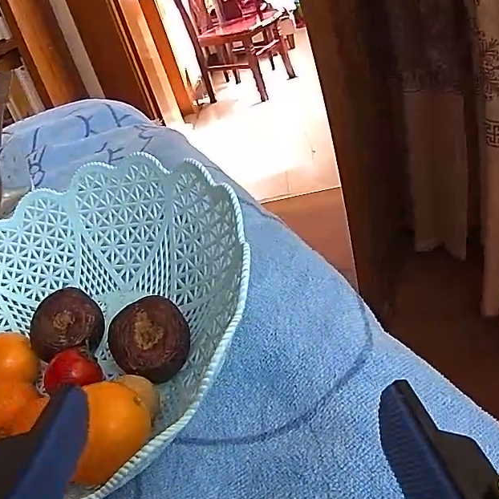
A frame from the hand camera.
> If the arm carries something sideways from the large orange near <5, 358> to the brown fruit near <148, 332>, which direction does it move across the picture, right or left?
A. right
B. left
A
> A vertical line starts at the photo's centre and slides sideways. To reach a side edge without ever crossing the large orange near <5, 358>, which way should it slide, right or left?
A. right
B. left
A
